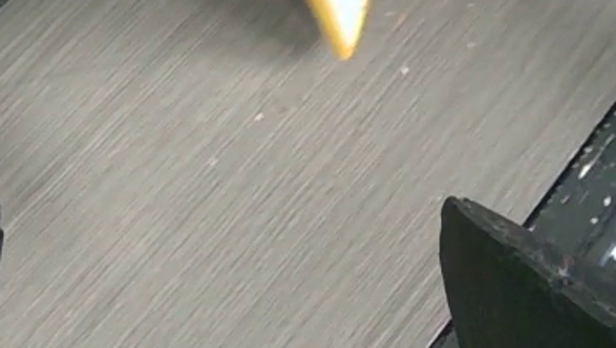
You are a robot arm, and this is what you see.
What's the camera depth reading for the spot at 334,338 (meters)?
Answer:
~0.423 m
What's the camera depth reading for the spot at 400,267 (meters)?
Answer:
~0.441 m
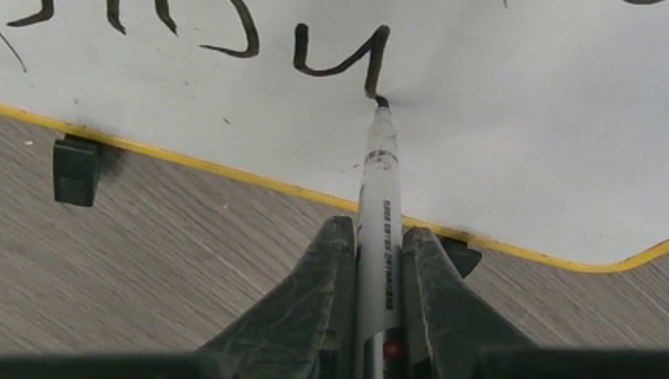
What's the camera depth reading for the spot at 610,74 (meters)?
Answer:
~0.162 m
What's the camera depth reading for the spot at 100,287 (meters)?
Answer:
~0.283 m
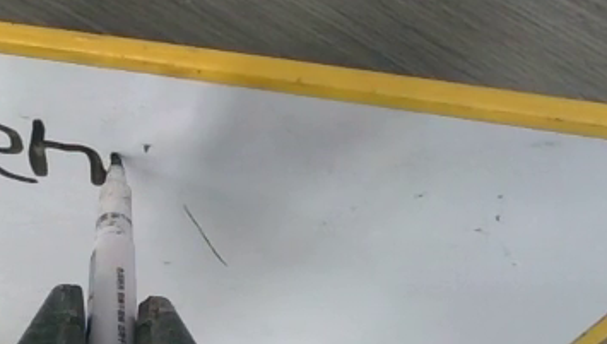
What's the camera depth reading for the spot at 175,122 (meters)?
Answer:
~0.175 m
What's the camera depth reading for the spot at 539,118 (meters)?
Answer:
~0.166 m
